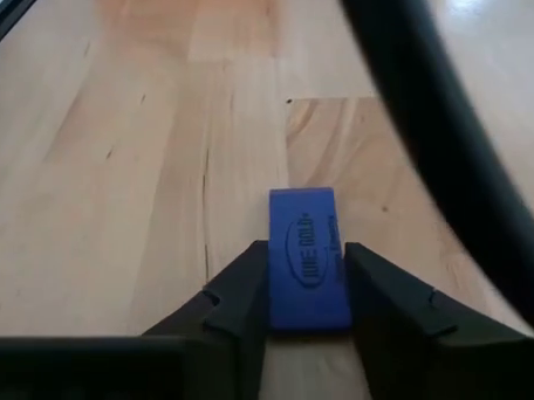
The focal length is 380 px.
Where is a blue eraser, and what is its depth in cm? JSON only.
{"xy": [309, 308], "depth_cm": 9.8}
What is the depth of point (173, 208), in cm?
12.9
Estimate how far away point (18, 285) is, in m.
0.111
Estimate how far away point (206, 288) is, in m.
0.075
